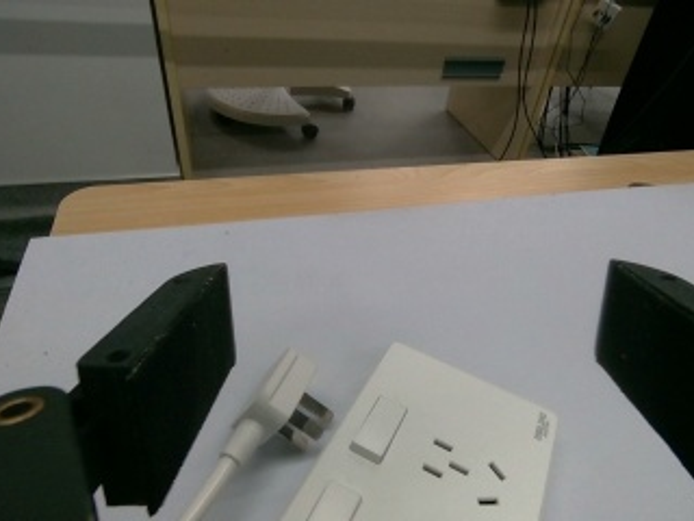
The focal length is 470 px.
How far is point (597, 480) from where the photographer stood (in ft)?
0.70

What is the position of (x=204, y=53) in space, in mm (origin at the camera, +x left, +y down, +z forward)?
(363, -531, 1208)

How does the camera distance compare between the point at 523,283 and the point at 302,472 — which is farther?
the point at 523,283

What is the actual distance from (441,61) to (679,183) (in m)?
1.04

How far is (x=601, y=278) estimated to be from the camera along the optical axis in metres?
0.33

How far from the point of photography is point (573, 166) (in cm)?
50.4

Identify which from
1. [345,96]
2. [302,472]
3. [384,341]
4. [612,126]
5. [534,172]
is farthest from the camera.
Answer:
[345,96]

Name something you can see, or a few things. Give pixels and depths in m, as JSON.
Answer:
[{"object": "white plug", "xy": [287, 398], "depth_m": 0.196}]

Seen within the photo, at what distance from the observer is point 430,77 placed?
142.0cm

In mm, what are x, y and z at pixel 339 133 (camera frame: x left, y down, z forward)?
(28, -495, 1833)

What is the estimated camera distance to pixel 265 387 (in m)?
0.19

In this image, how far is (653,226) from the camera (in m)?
0.39

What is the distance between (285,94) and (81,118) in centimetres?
74.5

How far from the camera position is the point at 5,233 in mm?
1228

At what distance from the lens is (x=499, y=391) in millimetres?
218

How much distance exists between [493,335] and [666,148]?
1.39 meters

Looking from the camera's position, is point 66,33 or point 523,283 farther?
point 66,33

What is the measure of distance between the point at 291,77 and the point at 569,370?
4.016 ft
